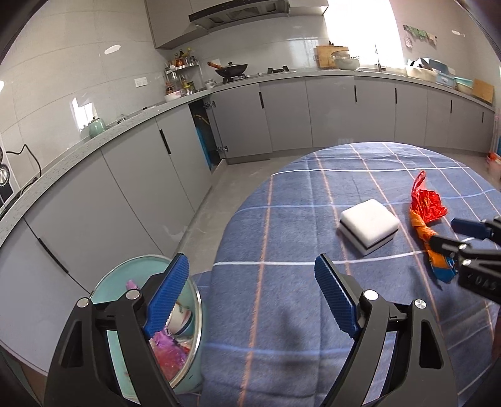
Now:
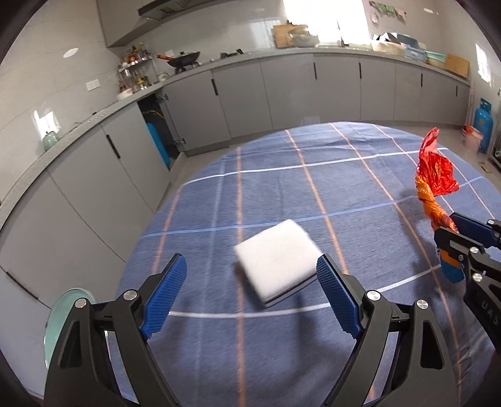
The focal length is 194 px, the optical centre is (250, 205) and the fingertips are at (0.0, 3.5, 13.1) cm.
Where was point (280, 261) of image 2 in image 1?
[375, 219]
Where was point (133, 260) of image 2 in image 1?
[238, 226]
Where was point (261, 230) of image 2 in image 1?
[353, 205]
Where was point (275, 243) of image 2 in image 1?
[368, 210]
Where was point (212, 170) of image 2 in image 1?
[298, 166]
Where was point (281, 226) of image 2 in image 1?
[368, 202]
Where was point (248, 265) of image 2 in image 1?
[354, 222]
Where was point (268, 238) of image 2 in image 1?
[363, 208]
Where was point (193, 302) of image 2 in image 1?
[309, 254]
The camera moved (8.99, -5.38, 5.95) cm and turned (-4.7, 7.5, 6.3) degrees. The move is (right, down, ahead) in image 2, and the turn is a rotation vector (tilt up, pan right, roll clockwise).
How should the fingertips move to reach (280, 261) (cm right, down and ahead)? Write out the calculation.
Same point in image 1: (375, 219)
Lens distortion: large, but it mostly cancels out here
Without the rotation = (375, 219) rotated by (4.7, -7.5, -6.3) degrees = (342, 191)
Shift in y = 191 - 261 = -70 px
Pixels from centre = 191 - 205 = -14 px
Depth = (focal length × move down - pixels from centre × move ahead) / shift = (194 × (-5.38) - (-14) × 5.95) / (-70) = (-1043.72 - (-83.3)) / (-70) = -960.42 / (-70) = 13.7 cm
Right of the camera ≈ 2.2 cm
Down from the camera ≈ 4.1 cm
Offset = (right, down, depth) - fingertips = (2.2, 4.1, 13.7) - (0.0, 3.5, 13.1) = (2.2, 0.6, 0.6) cm
Is that point where the fingertips would close? maybe
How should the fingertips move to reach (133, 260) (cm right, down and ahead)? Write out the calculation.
Same point in image 1: (238, 226)
Lens distortion: too large to triangulate
Depth by eye ≈ 18.9 cm
Right of the camera ≈ -13.6 cm
Down from the camera ≈ 6.4 cm
Offset = (right, down, depth) - fingertips = (-13.6, 6.4, 18.9) - (0.0, 3.5, 13.1) = (-13.6, 2.9, 5.8) cm
Is that point where the fingertips would close? no
